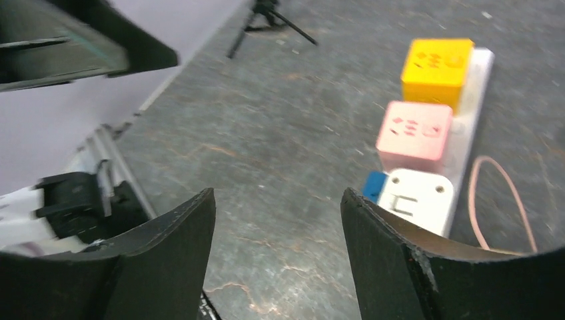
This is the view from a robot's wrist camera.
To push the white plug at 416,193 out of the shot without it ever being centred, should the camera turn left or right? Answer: Left.
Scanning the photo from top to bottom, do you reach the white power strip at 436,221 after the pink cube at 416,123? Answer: Yes.
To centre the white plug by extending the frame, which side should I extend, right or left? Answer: Right.
